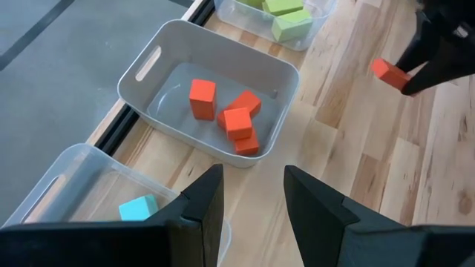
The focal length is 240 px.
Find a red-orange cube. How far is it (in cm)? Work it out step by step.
Location: (203, 87)
Opposite edges: (189, 99), (215, 99)
Span in the image = 215 - 189 = 26 px
Physical span ≈ 3.2 cm
Distance from the camera = focal length · physical span / span in the image = 240 · 3.2 / 26 = 29.5 cm
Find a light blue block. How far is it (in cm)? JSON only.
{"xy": [137, 210], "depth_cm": 25.9}
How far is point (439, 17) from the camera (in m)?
0.24
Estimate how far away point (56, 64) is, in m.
1.37
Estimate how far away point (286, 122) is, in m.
0.36
